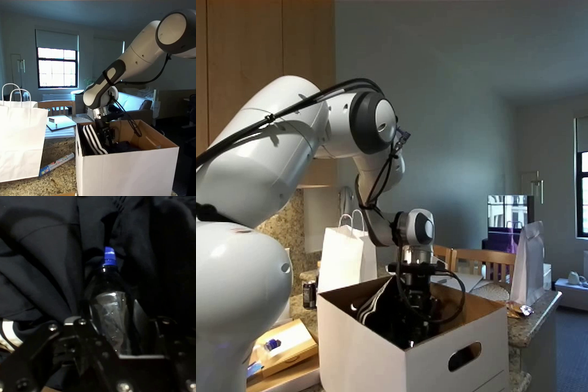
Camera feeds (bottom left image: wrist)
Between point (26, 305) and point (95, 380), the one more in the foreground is point (95, 380).
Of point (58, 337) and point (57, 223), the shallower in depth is point (58, 337).
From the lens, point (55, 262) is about 148 mm away.
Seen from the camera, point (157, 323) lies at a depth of 128 mm.
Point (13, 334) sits 154 mm from the camera.
